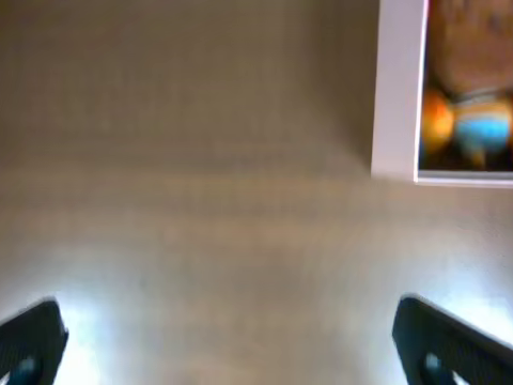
### How far left or right of the fingertips is the brown plush?
208 millimeters to the right

### Quick check: fingertips to the brown plush, along the approach axis, how far?
about 226 millimeters

